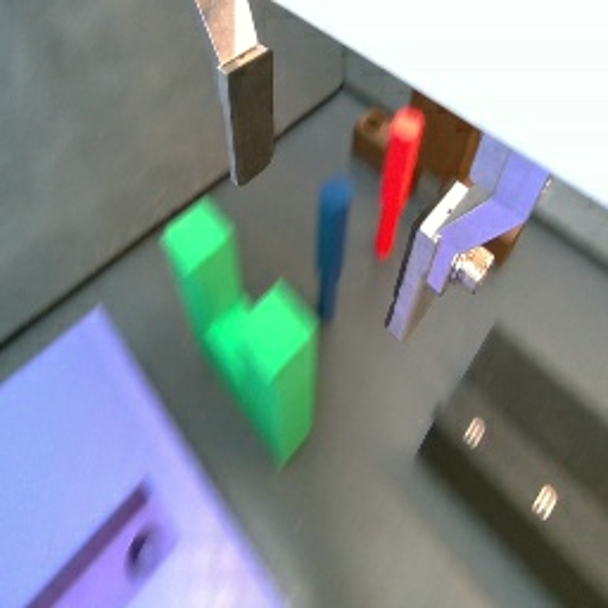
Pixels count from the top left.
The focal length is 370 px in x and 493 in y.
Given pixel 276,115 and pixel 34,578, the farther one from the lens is pixel 276,115.
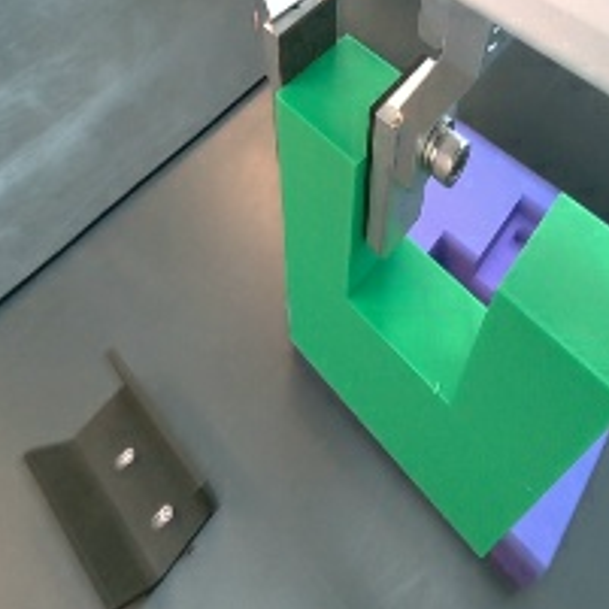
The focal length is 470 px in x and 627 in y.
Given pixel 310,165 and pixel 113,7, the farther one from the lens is pixel 113,7.
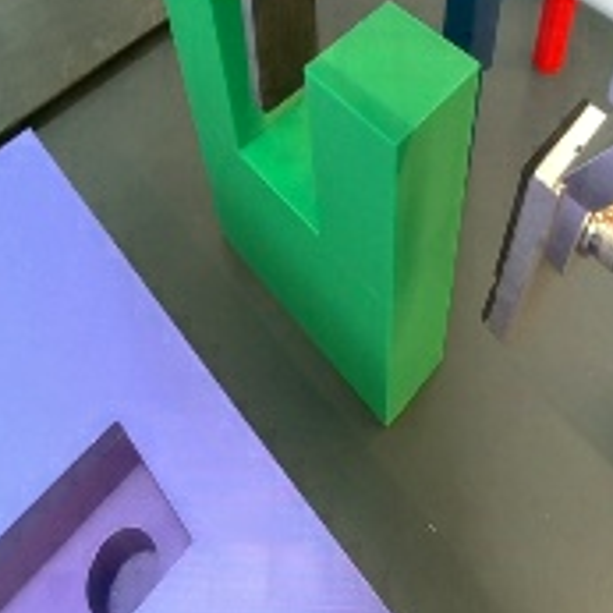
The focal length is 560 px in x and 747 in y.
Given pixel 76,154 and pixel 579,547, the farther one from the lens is pixel 76,154.
